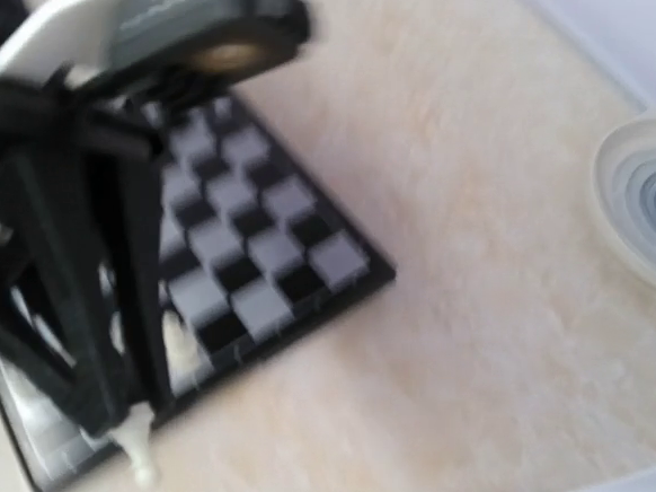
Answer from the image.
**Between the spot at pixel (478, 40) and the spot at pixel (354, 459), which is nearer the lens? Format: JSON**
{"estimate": "spot at pixel (354, 459)"}

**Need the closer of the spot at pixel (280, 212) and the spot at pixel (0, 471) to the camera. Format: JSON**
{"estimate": "spot at pixel (0, 471)"}

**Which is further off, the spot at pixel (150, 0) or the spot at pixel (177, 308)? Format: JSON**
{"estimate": "spot at pixel (177, 308)"}

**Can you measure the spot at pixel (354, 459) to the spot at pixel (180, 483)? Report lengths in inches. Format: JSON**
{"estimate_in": 4.3}

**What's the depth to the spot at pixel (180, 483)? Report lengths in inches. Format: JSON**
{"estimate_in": 13.2}

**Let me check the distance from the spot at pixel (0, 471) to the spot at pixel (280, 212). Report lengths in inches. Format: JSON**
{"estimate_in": 10.5}

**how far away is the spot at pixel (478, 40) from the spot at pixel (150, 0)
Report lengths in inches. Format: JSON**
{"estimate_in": 19.7}

